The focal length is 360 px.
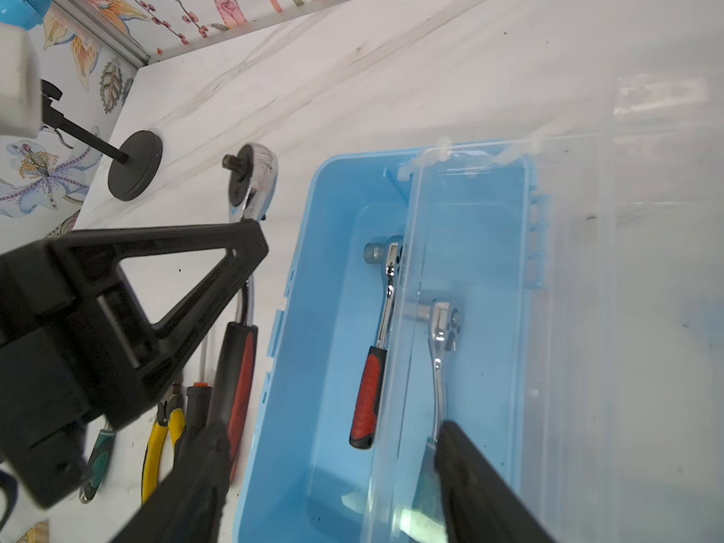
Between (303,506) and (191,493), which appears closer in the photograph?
(191,493)

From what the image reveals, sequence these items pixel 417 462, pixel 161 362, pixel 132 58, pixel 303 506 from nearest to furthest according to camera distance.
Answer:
pixel 161 362, pixel 417 462, pixel 303 506, pixel 132 58

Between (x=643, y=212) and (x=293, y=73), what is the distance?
14.98 inches

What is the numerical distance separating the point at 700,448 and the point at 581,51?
26.1 centimetres

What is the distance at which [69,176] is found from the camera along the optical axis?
606 mm

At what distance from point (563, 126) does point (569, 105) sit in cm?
1.8

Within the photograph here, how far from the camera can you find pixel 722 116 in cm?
24.2

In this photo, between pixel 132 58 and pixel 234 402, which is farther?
pixel 132 58

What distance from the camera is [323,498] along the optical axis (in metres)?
0.285

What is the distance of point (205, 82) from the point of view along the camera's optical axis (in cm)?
51.3

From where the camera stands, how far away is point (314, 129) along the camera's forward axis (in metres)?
0.391

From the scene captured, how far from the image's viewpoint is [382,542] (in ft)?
0.618

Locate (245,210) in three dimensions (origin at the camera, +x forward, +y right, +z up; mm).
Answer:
(169, -58, 29)

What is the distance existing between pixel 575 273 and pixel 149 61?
81.4cm

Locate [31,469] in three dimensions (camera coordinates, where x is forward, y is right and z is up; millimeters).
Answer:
(94, -90, -51)

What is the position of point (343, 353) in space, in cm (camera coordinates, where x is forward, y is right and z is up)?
(30.7, -1.8, -6.4)

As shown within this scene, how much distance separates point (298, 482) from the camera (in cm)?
28.7

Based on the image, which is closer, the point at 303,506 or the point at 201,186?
the point at 303,506

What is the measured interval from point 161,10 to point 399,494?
2.390 feet

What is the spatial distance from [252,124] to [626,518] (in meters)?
0.468

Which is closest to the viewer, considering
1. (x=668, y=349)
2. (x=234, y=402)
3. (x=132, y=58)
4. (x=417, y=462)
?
(x=234, y=402)

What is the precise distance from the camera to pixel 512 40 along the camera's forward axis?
31.7 cm

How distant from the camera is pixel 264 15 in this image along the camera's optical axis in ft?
1.715
